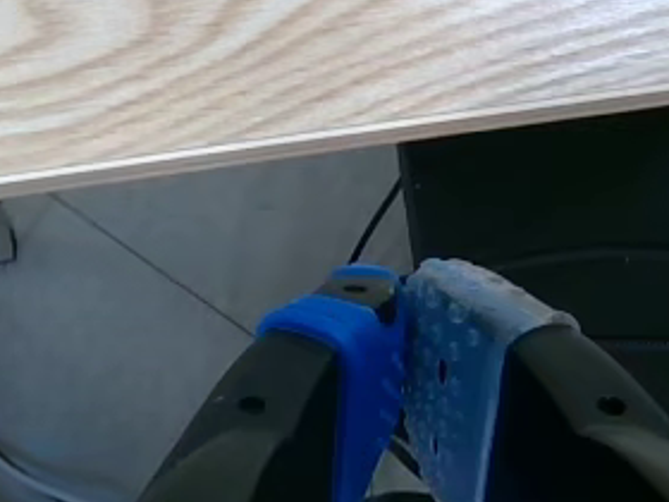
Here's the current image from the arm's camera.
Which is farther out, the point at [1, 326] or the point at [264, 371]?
point at [1, 326]
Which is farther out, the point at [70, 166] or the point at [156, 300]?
point at [156, 300]
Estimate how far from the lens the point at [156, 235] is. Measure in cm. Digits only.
90.3
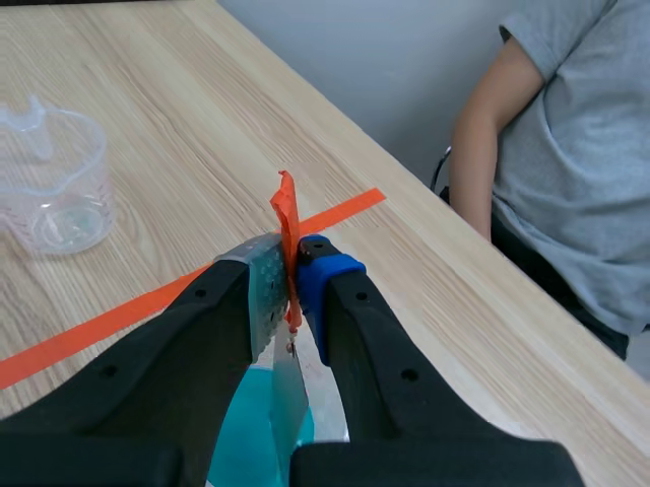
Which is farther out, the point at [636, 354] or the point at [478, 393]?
point at [636, 354]
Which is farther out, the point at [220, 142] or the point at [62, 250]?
point at [220, 142]
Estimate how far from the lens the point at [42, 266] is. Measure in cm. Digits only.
31.8
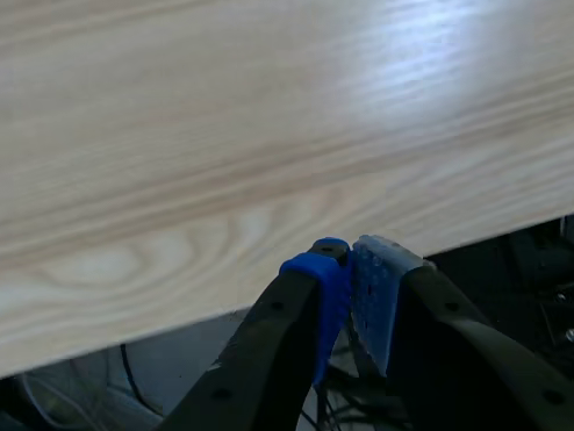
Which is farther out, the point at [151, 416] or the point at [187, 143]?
point at [151, 416]
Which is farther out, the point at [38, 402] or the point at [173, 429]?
point at [38, 402]
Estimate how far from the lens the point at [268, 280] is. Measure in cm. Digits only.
17.1
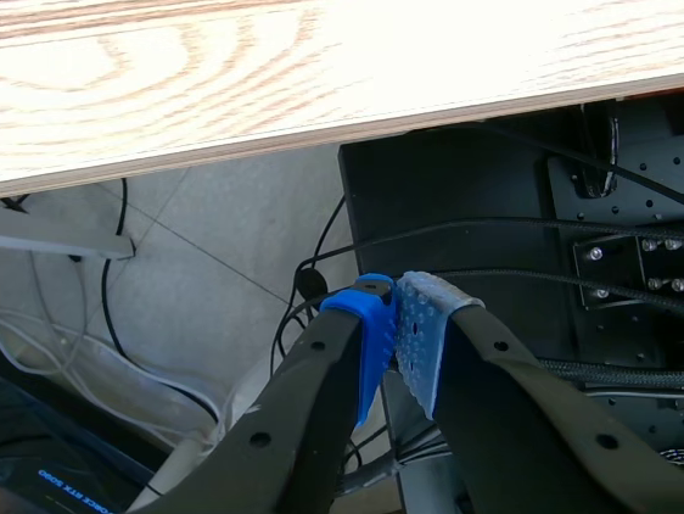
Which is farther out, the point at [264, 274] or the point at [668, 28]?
point at [264, 274]
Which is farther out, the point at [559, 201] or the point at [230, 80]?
point at [559, 201]
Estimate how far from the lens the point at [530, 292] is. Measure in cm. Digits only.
38.2
